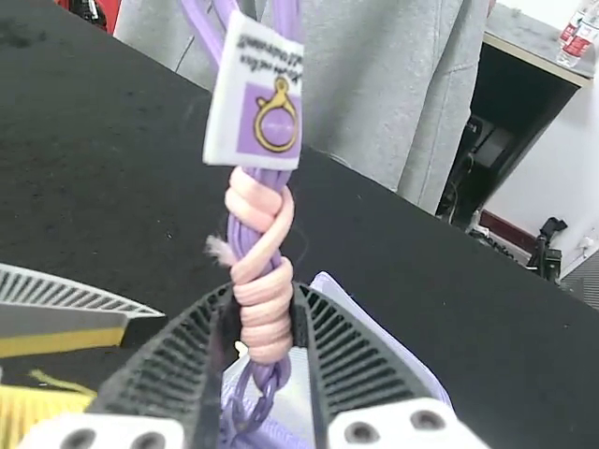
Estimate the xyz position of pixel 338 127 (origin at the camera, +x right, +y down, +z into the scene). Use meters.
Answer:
(0.045, -0.136, 0.589)

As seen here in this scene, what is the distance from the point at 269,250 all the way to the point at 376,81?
1.551 feet

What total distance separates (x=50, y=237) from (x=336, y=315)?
277 mm

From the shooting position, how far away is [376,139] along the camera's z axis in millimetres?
555

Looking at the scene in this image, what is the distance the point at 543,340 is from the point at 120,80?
0.490 meters

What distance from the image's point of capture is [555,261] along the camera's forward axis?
1.168m

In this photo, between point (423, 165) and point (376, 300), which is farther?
point (423, 165)

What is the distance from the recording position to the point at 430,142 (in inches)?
21.50

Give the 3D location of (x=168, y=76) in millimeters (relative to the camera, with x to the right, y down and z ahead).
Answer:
(-161, -173, 493)

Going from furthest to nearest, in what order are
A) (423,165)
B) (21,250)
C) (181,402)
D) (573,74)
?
(573,74) > (423,165) > (21,250) > (181,402)

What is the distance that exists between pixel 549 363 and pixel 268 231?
1.104 ft

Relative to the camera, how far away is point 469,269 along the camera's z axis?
399 mm

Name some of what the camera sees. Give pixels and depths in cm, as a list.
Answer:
- white tag (264, 94): 9.7 cm

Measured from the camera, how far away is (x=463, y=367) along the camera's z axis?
324 mm

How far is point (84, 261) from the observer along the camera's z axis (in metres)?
0.301

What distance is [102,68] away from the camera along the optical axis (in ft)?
1.540

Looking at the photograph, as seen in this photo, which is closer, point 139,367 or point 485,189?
point 139,367

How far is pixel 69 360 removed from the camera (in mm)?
255
